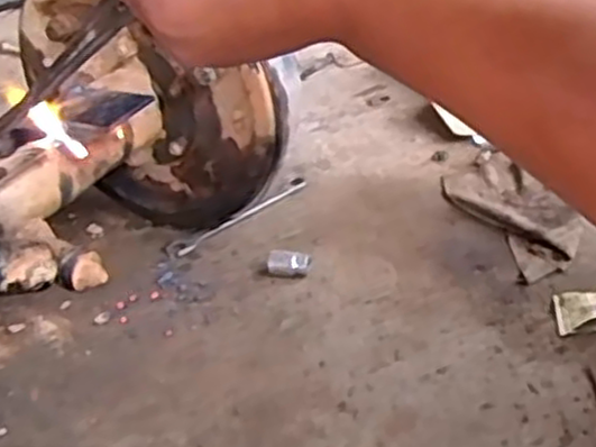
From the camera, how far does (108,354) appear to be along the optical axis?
28.70 inches

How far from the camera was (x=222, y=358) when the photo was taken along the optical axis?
2.311ft

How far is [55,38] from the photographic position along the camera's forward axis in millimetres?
789

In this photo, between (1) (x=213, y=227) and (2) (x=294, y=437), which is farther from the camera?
(1) (x=213, y=227)

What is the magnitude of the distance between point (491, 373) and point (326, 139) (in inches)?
17.99

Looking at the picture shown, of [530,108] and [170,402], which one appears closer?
[530,108]

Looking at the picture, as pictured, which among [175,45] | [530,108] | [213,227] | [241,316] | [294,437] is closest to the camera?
[530,108]

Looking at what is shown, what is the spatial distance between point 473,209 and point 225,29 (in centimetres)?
56.8

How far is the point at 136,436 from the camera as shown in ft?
2.107

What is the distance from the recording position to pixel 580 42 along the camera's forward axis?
0.273 meters

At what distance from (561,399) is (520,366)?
0.047 m

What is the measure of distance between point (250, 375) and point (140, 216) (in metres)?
0.296

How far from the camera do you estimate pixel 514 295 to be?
0.746 m

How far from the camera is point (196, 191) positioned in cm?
85.3

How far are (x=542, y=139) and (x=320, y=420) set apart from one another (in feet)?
1.346

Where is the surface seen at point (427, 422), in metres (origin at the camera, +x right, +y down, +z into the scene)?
(0.099, 0.153, 0.619)

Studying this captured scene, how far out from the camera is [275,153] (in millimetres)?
780

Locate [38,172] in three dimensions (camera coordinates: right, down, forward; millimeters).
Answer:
(-210, -41, 658)

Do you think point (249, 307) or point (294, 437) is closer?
point (294, 437)

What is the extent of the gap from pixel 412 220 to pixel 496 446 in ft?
1.060

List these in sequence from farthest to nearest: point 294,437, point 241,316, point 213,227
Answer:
point 213,227
point 241,316
point 294,437

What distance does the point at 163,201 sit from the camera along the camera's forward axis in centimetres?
88.8

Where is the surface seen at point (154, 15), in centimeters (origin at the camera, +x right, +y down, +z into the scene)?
(-6.2, -9.0, 34.9)
